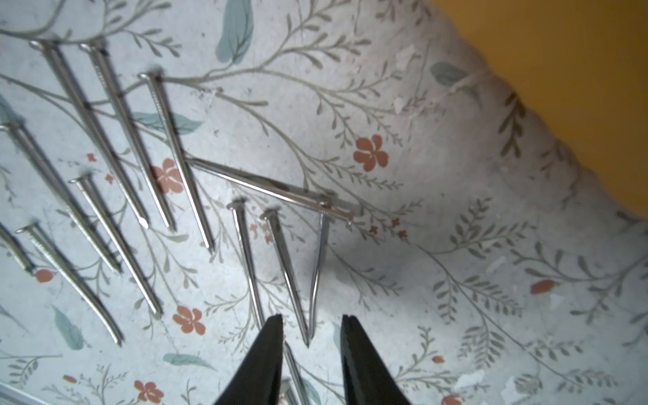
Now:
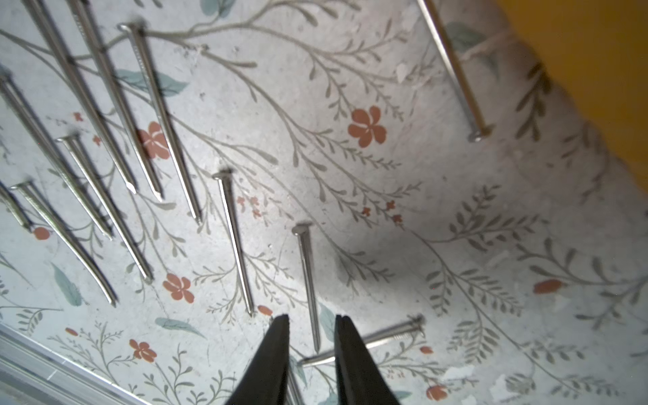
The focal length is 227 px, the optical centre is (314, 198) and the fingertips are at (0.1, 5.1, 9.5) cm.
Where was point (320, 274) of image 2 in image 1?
[333, 293]
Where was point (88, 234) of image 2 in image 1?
[94, 272]
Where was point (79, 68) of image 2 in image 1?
[95, 112]
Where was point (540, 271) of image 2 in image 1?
[534, 273]
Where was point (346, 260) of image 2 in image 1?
[356, 277]
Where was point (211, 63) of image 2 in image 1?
[225, 103]
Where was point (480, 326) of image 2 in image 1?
[486, 330]
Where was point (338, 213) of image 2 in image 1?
[347, 233]
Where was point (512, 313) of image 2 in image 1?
[514, 315]
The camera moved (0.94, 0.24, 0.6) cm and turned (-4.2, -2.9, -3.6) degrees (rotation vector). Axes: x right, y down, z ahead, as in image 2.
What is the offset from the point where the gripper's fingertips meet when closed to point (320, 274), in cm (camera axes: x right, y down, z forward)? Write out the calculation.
Same point in image 1: (333, 293)
Lens distortion: small
Without the rotation = (333, 293) rotated by (4.2, 2.9, 3.6) degrees = (339, 276)
Disparity in x = 339 - 320 = 19 px
Pixels from centre = 339 - 314 = 25 px
Depth = (focal length × move right - pixels from centre × move ahead) / disparity = (227 × 0.94 - 25 × 0.6) / 19 = (213.38 - 15) / 19 = 198.38 / 19 = 10.4 cm
Right of the camera ≈ 0.3 cm
Down from the camera ≈ 3.3 cm
Offset = (right, down, depth) - fingertips = (0.3, 3.3, 10.4) - (0.1, 5.1, 9.5) = (0.2, -1.8, 0.9) cm
Between the fingers? no
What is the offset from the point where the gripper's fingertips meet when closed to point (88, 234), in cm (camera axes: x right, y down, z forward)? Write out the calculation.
Same point in image 1: (94, 272)
Lens distortion: small
Without the rotation = (94, 272) rotated by (4.2, 2.9, 3.6) degrees = (116, 238)
Disparity in x = 116 - 88 = 28 px
Pixels from centre = 116 - 314 = -198 px
Depth = (focal length × move right - pixels from centre × move ahead) / disparity = (227 × 0.94 - (-198) × 0.6) / 28 = (213.38 - (-118.8)) / 28 = 332.18 / 28 = 11.9 cm
Right of the camera = (x - centre x) × depth / focal length = (88 - 314) × 11.9 / 227 = -11.8 cm
Down from the camera = (y - centre y) × depth / focal length = (234 - 198) × 11.9 / 227 = 1.9 cm
Offset = (right, down, depth) - fingertips = (-11.8, 1.9, 11.9) - (0.1, 5.1, 9.5) = (-11.9, -3.2, 2.4) cm
Between the fingers? no
